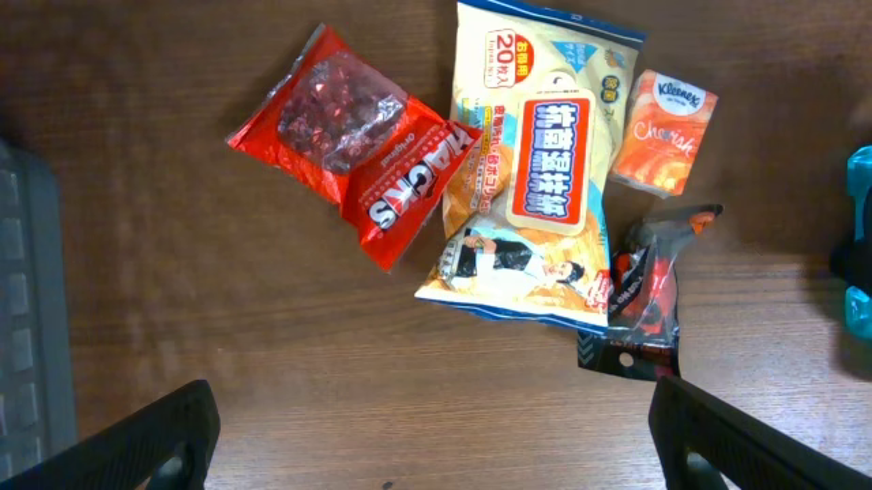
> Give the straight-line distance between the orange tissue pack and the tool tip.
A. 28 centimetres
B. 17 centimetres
A. 28 centimetres
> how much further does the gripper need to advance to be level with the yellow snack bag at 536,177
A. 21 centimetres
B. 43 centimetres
A. 21 centimetres
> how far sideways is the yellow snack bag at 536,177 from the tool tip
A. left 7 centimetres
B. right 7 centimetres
B. right 7 centimetres
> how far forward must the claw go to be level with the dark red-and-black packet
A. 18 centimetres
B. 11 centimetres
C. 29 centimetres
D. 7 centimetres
A. 18 centimetres
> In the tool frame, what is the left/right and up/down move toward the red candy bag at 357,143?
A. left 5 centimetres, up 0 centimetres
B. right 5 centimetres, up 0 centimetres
A. left 5 centimetres, up 0 centimetres
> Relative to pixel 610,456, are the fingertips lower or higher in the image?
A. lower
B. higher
B. higher
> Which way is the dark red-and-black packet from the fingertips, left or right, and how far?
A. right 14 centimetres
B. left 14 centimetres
A. right 14 centimetres
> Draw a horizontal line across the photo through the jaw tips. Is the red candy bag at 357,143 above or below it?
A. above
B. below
A. above
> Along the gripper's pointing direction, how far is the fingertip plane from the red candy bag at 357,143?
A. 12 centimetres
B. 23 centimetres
B. 23 centimetres
